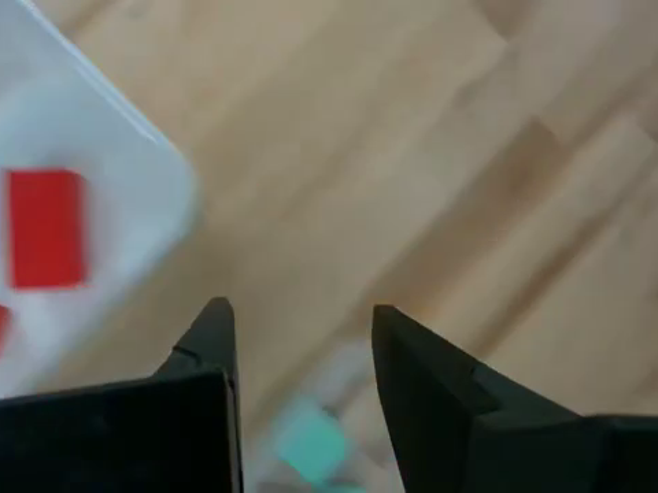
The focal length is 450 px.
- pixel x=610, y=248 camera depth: 29.8 cm
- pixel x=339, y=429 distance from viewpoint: 26.5 cm
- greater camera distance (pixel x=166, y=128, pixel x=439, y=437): pixel x=166, y=128
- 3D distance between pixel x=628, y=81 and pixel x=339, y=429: 29.2 cm
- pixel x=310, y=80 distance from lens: 26.4 cm
